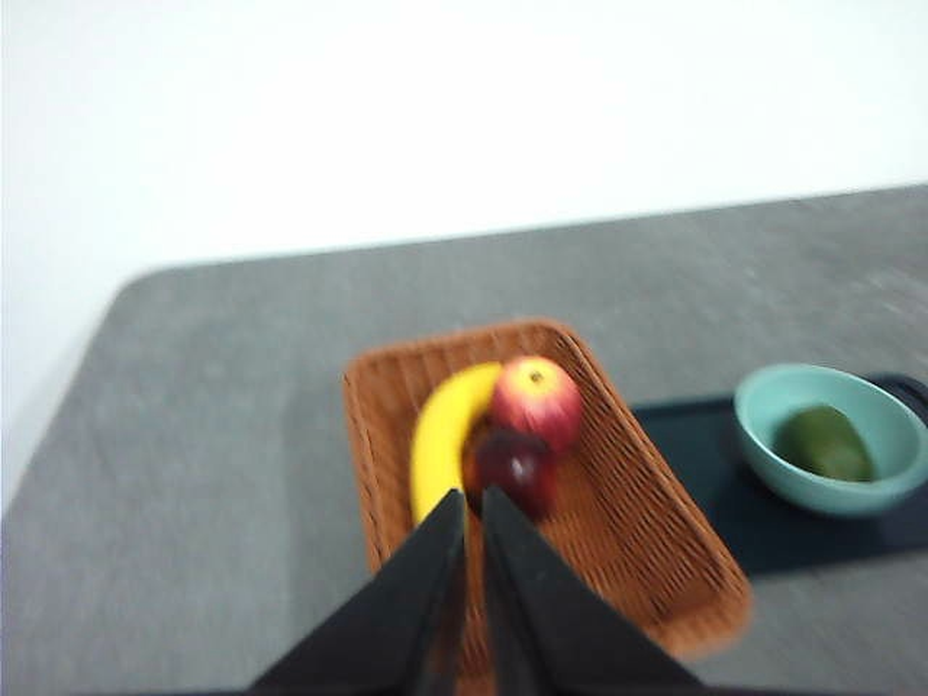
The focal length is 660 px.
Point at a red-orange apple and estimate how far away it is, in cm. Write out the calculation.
Pixel: (537, 398)
Edge pixels: (500, 380), (580, 420)
Size in pixels = sqrt((580 - 500)^2 + (420 - 380)^2) = 89 px
Physical size ≈ 6.5 cm
Depth = focal length * physical size / size in pixels = 660 * 6.5 / 89 = 48.2 cm
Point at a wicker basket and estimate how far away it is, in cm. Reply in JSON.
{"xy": [627, 525], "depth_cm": 44.1}
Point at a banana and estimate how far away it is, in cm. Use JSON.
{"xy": [458, 399], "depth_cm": 50.3}
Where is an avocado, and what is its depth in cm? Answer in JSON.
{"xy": [817, 438], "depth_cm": 46.8}
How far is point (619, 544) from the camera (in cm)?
44.4
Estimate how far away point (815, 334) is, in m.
0.640
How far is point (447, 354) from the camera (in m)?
0.547
